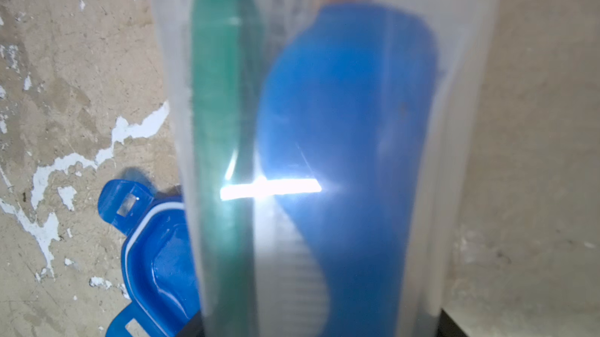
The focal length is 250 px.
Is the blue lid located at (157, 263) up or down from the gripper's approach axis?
down
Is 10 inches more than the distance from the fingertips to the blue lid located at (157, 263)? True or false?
true
